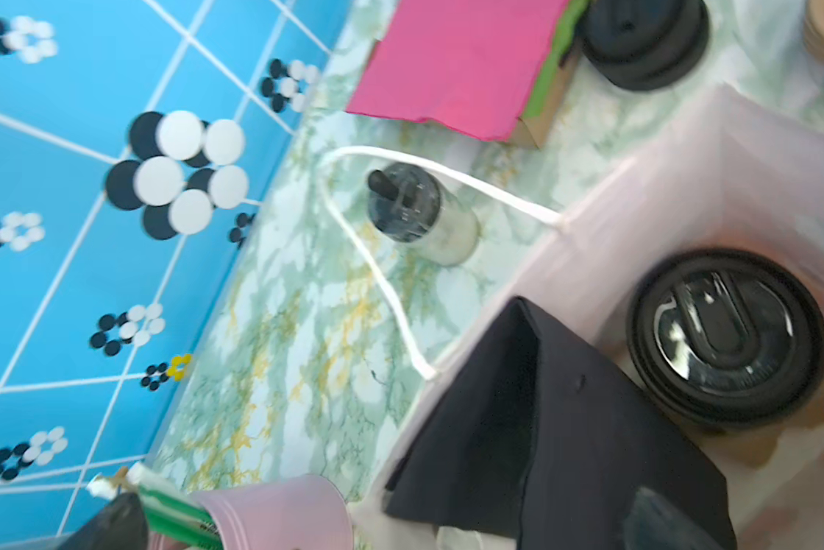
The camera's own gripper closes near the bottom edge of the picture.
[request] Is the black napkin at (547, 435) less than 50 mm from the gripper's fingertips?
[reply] nope
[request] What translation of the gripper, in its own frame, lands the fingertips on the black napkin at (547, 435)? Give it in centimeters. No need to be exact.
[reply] 6 cm to the right, 6 cm down and 7 cm forward
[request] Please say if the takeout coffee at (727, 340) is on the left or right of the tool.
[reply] right
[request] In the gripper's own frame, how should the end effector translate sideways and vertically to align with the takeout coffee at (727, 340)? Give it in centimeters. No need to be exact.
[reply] 18 cm to the right and 7 cm down
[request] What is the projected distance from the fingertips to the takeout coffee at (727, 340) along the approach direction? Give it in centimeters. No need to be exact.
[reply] approx. 14 cm
